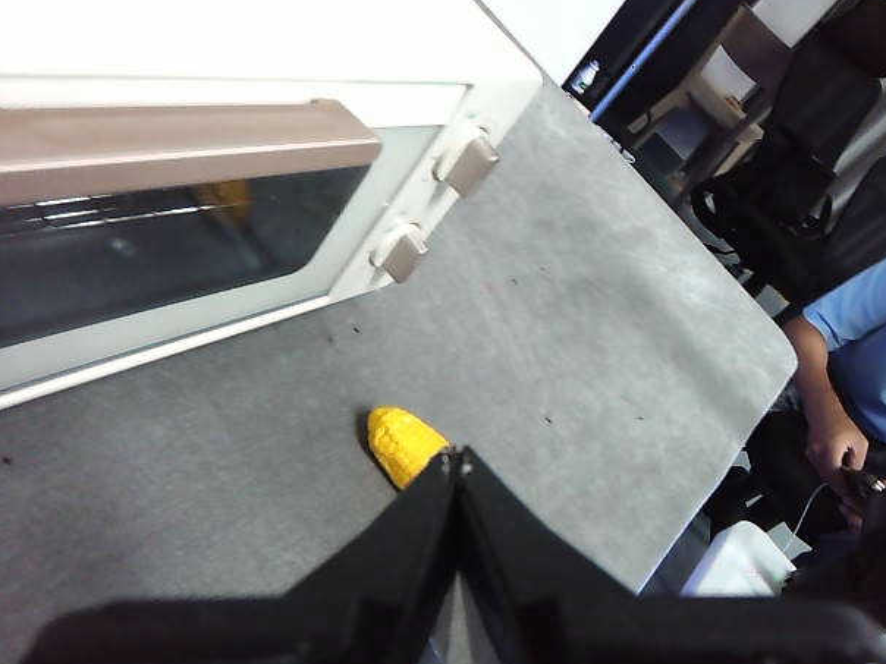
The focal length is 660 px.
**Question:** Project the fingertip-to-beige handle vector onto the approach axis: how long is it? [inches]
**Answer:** 2.2 in.

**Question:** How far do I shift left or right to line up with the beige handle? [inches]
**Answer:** 3.9 in to the left.

